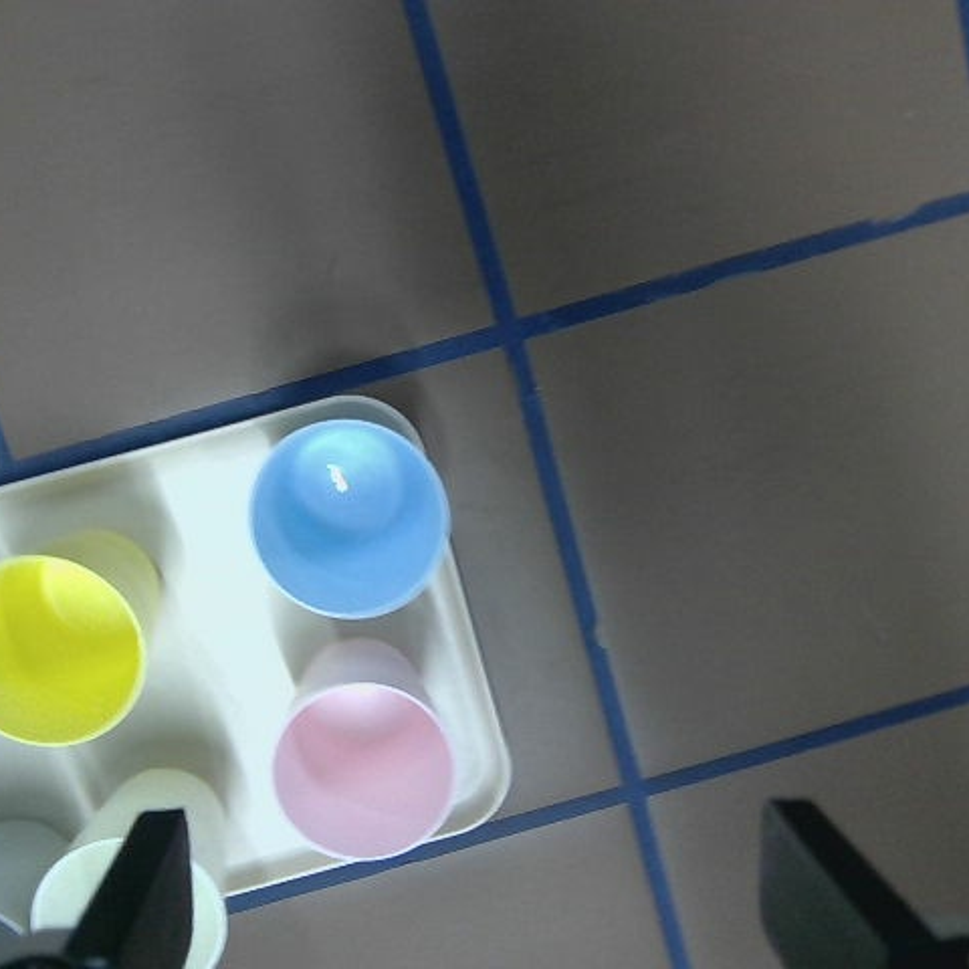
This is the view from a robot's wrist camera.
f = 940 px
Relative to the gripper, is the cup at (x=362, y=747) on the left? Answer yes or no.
yes
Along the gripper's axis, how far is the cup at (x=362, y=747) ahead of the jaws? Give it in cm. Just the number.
24.0
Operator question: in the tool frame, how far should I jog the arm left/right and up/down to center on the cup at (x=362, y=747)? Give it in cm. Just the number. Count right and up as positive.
-3.0, -8.3
